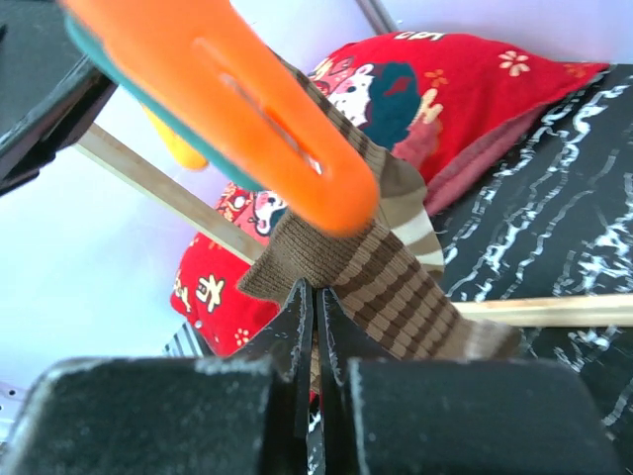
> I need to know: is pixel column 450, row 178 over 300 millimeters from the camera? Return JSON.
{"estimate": true}
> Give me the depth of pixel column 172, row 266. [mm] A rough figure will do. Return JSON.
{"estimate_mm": 766}
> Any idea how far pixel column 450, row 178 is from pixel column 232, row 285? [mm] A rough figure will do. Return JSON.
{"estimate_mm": 346}
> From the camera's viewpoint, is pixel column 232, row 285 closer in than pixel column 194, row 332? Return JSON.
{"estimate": true}
